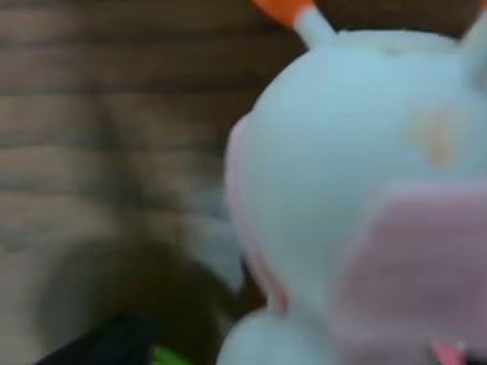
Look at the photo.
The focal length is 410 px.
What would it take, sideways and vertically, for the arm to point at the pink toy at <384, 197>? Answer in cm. 1.2 cm right, 4.7 cm up
